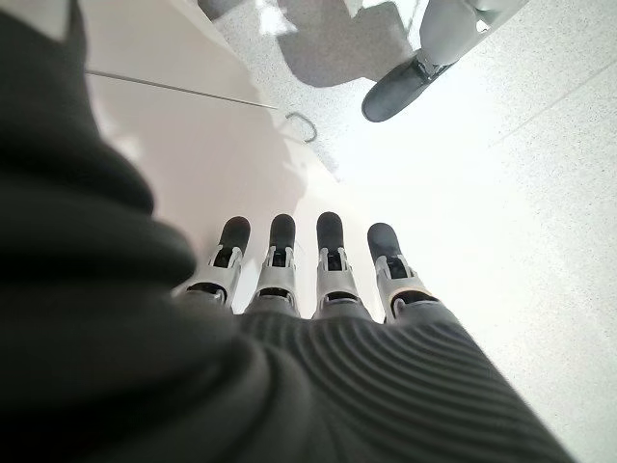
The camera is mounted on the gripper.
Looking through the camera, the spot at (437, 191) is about 547 mm away.
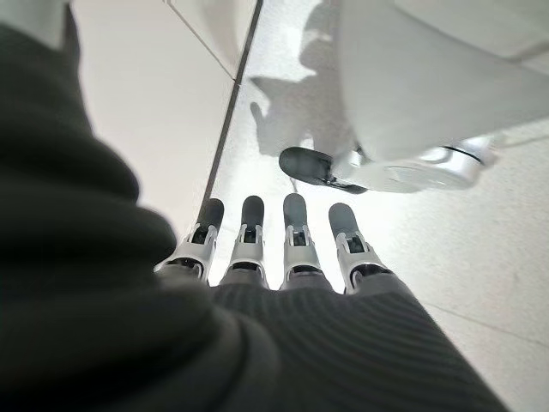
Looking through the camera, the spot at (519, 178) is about 452 mm away.
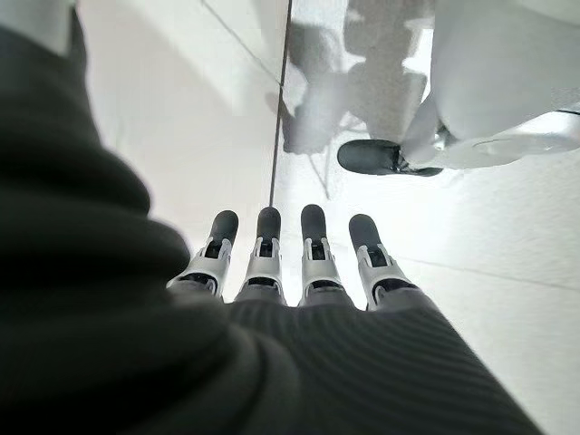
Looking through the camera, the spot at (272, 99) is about 439 mm away.
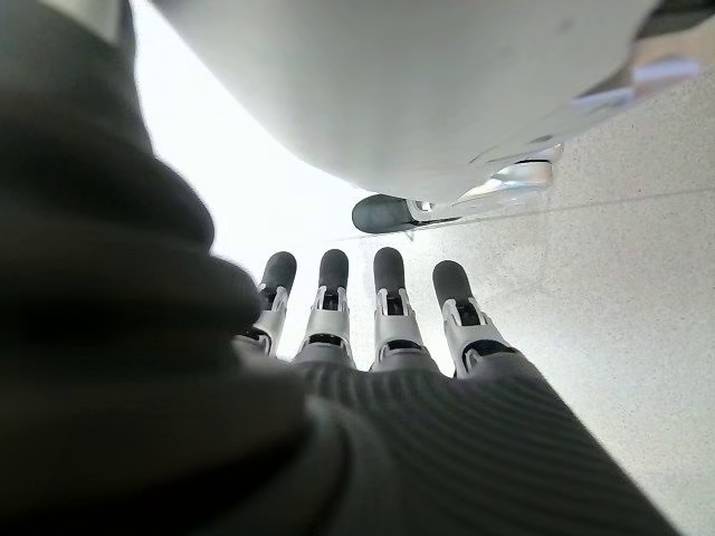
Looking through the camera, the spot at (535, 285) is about 557 mm away.
